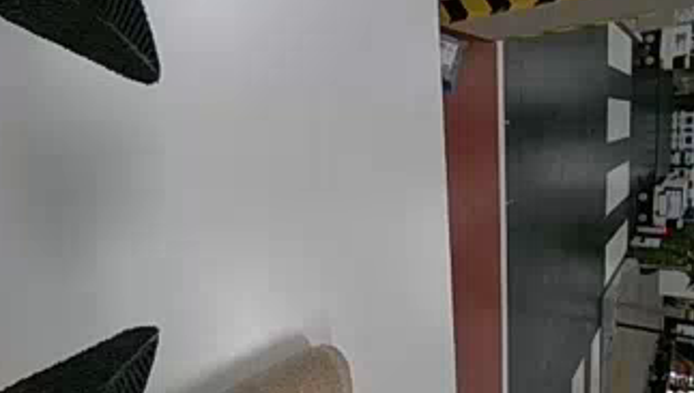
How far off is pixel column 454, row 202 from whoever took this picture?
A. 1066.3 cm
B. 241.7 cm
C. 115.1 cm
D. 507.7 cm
B.
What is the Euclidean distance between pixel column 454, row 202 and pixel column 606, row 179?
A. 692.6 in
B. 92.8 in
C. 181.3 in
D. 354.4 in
C.
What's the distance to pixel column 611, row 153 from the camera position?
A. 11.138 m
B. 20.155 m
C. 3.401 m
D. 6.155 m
D.
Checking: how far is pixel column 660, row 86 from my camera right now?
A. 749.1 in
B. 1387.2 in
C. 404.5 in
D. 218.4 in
C.
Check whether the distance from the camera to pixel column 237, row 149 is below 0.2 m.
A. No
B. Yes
A.
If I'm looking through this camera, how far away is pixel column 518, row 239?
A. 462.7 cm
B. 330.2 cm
B.
